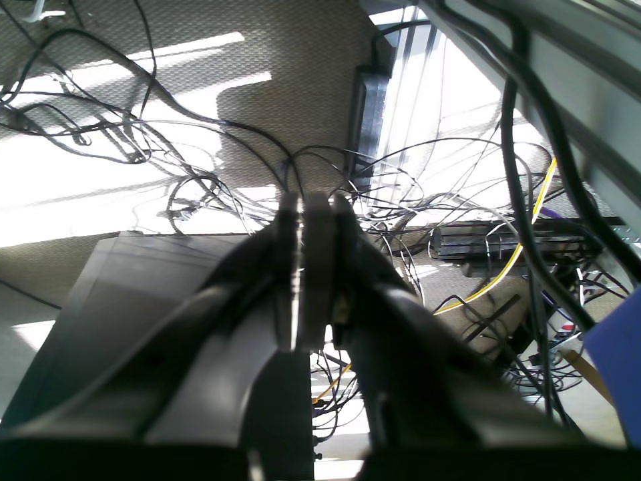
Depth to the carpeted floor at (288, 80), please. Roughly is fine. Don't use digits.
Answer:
sixty centimetres
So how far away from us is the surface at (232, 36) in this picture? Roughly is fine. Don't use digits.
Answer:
fifty-five centimetres
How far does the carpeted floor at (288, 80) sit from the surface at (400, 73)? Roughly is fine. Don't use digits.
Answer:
eighteen centimetres
